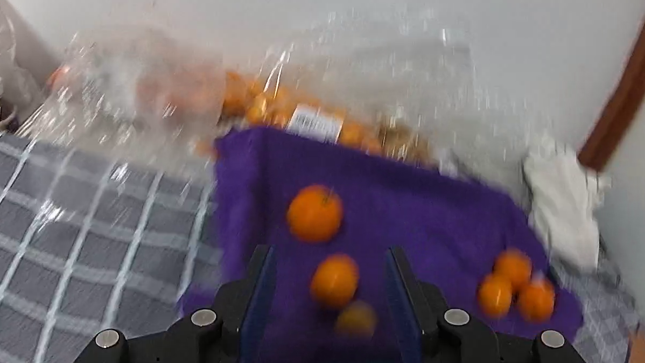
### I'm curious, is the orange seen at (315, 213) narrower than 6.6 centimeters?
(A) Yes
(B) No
A

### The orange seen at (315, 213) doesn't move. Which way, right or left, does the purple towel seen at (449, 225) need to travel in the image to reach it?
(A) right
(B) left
B

